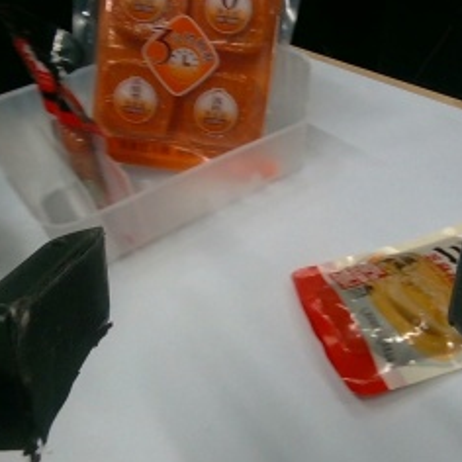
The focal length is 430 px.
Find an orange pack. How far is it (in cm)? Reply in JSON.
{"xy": [186, 47], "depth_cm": 34.1}
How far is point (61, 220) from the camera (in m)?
0.355
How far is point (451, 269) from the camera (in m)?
0.254
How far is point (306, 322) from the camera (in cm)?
25.6
